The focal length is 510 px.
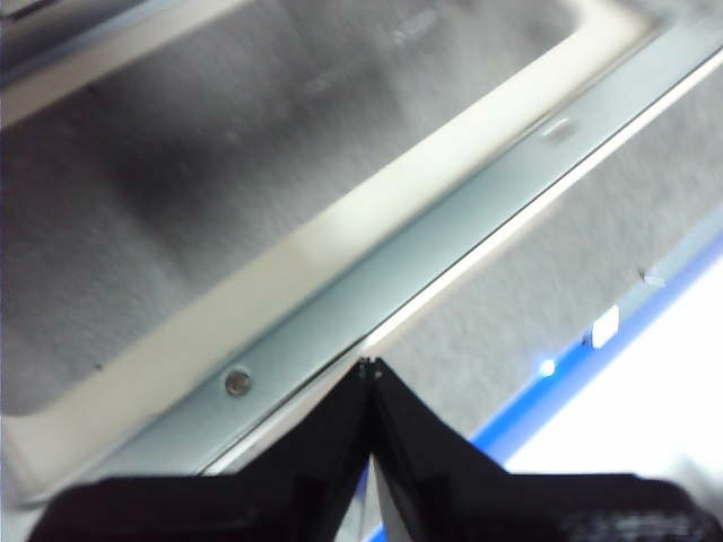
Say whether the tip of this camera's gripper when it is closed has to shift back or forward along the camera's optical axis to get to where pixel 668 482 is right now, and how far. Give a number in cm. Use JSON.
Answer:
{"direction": "back", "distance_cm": 6.6}

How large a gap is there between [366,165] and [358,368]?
164mm

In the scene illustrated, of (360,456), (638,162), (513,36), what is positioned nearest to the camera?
(360,456)

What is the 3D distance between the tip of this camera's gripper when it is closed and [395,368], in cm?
15.3

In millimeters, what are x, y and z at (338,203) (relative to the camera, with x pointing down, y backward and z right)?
(-35, -261, -16)

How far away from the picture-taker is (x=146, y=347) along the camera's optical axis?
22.8cm

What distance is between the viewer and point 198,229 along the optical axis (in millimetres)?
242

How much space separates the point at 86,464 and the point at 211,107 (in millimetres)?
164

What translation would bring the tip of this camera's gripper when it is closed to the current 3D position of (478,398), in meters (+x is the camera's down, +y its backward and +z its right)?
(0.043, -0.172, 0.061)

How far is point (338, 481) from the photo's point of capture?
0.266 ft

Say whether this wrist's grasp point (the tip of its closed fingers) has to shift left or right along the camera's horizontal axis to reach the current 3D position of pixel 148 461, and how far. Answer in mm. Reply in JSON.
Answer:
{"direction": "left", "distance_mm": 88}

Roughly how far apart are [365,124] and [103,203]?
131 millimetres

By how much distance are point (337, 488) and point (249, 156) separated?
198 millimetres

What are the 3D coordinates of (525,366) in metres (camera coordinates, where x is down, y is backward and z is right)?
(0.056, -0.306, 0.093)

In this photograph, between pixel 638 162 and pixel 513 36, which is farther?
pixel 638 162

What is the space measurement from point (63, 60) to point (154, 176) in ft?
0.20

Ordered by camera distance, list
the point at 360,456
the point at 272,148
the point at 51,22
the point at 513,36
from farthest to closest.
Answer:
1. the point at 513,36
2. the point at 272,148
3. the point at 51,22
4. the point at 360,456

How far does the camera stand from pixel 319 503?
6.9cm

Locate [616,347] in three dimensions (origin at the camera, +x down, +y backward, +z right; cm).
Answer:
(4.8, -33.1, 15.8)

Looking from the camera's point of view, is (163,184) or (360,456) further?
(163,184)

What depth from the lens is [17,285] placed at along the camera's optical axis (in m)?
0.22

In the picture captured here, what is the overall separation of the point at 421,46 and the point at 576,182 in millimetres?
125

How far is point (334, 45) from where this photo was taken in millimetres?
263

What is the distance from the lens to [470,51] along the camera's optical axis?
288 mm

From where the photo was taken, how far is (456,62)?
28.5 cm

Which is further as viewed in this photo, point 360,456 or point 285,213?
point 285,213

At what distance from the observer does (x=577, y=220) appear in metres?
0.32
